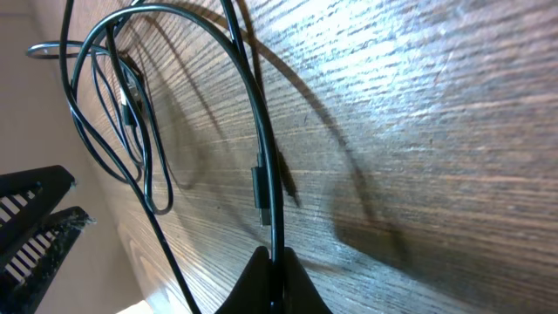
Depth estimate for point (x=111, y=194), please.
Approx. 0.536 m
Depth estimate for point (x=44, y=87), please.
Approx. 0.577 m
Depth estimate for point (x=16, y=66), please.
Approx. 0.551 m
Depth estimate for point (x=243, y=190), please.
Approx. 0.137 m
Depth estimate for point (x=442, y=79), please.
Approx. 0.058 m
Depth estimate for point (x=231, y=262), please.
Approx. 0.179 m
